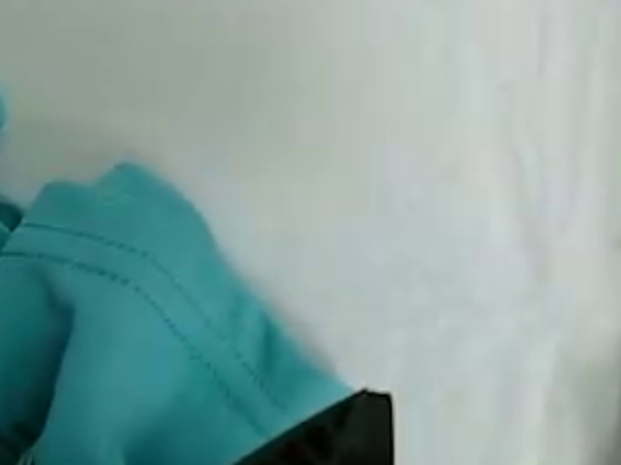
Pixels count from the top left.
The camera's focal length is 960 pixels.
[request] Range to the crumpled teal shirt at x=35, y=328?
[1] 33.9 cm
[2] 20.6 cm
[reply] [2] 20.6 cm
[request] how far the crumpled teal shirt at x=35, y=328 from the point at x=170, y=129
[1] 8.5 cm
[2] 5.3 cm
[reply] [2] 5.3 cm
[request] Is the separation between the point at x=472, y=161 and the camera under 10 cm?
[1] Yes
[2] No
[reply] [2] No
